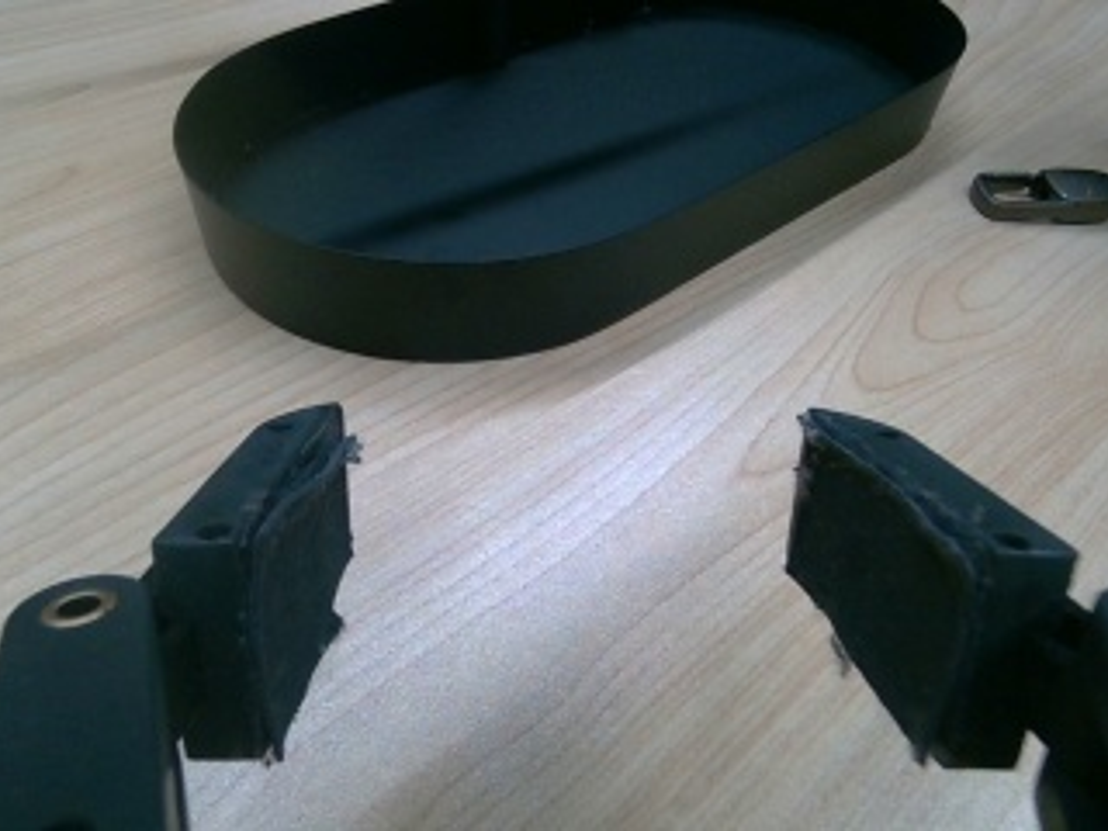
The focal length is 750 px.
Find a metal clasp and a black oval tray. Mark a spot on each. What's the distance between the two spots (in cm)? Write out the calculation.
Metal clasp: at (1061, 195), depth ≈ 23.5 cm
Black oval tray: at (476, 167), depth ≈ 25.1 cm
Gap across the image ≈ 18.5 cm
Depth gap = 25.1 - 23.5 = 1.6 cm
Straight-line distance = sqrt(gap across the image^2 + depth gap^2) = sqrt(18.5^2 + 1.6^2) = 18.6 cm
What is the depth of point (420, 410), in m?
0.177
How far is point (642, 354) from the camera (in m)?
0.193
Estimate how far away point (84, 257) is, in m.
0.214
